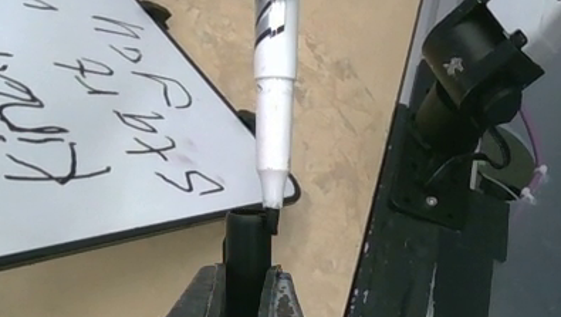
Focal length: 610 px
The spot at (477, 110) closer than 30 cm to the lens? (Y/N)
N
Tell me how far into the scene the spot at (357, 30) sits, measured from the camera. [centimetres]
67.7 cm
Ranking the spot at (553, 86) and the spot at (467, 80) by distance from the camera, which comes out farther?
the spot at (553, 86)
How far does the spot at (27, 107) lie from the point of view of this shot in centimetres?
35.9 cm
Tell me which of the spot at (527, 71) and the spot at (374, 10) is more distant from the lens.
the spot at (374, 10)
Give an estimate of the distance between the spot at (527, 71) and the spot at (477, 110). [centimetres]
4.7 cm
